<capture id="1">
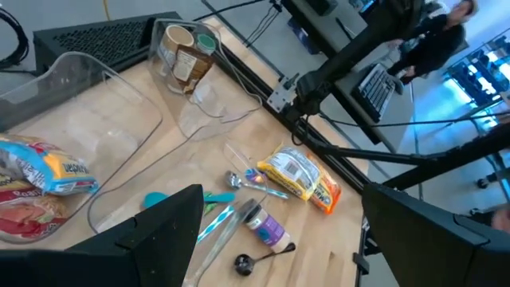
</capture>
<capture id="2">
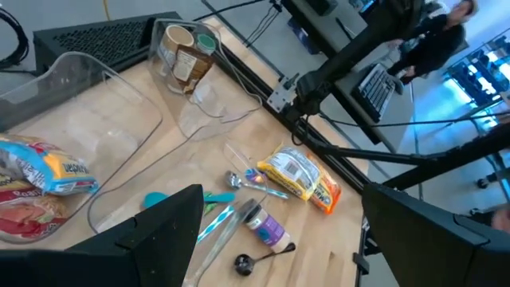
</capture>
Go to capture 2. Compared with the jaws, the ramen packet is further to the left in the image.
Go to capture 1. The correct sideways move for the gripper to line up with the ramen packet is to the left.
